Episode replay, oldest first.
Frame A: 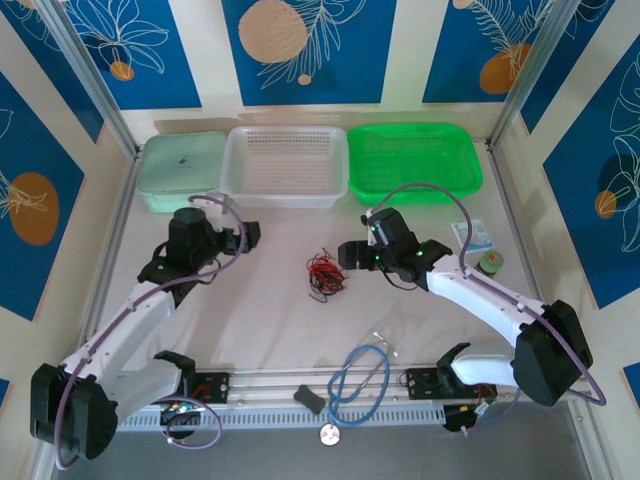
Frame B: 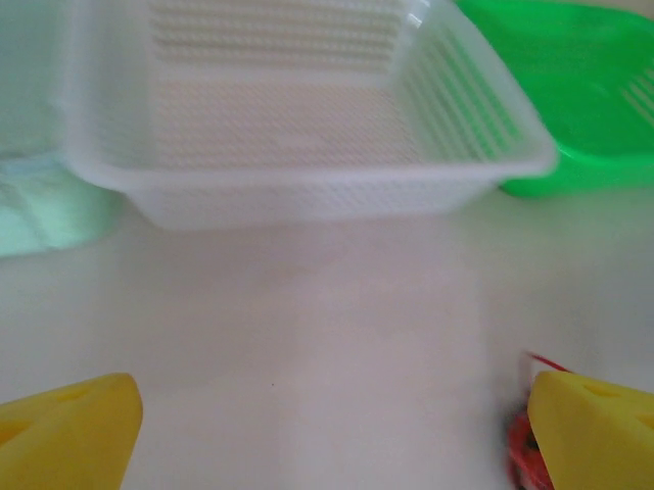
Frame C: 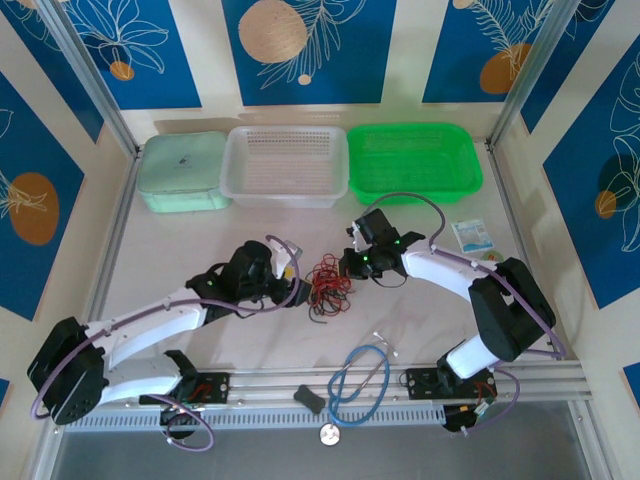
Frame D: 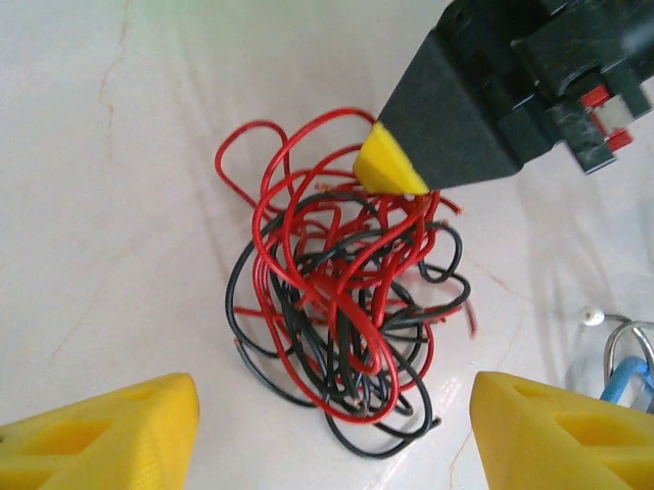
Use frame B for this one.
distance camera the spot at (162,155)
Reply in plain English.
0.345 m or so.
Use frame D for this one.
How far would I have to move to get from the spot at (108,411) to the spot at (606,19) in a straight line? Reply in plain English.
Straight line: 0.145 m.
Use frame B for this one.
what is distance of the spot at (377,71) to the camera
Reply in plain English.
The camera is 0.467 m from the spot at (377,71).
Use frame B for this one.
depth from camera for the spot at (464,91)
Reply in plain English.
Its depth is about 0.389 m.
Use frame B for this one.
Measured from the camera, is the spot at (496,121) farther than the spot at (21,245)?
yes
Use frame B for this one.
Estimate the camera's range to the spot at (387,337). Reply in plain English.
The depth is 0.311 m.
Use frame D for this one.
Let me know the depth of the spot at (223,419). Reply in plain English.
0.187 m or so.
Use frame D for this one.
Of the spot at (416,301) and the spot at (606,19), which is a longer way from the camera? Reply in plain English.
The spot at (416,301) sits farther back.
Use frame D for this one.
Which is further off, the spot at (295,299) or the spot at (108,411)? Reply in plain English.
The spot at (295,299) is farther.
